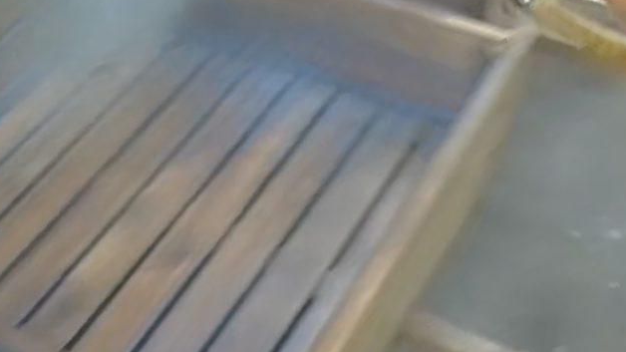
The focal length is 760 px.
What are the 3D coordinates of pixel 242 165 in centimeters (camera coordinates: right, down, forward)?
(-8.0, -1.1, 84.3)

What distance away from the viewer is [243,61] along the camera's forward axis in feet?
3.17

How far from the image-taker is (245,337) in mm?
698

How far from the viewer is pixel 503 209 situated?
1115mm

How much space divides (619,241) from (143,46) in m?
0.76

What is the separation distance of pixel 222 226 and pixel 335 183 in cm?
12.8

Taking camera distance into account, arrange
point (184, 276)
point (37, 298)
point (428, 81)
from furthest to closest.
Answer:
point (428, 81) > point (184, 276) > point (37, 298)

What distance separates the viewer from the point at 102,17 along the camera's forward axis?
0.91 metres

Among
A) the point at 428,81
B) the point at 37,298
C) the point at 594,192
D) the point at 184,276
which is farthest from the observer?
the point at 594,192

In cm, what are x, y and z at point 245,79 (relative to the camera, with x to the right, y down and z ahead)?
(-8.5, -11.7, 94.1)

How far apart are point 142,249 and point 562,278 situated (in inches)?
24.57

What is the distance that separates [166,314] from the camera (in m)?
0.71

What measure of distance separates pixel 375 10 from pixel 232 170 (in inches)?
8.78

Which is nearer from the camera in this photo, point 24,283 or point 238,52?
point 24,283

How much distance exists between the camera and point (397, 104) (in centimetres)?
85.4

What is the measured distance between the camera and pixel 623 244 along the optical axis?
1.20 metres

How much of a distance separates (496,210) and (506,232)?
0.114ft

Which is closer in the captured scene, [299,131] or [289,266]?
[289,266]

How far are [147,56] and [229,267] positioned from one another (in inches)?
12.66

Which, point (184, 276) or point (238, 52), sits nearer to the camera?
point (184, 276)

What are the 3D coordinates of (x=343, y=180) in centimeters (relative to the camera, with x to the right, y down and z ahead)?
(3.0, 0.7, 82.0)

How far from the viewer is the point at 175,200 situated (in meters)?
0.81

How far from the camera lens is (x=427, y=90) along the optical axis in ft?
2.80
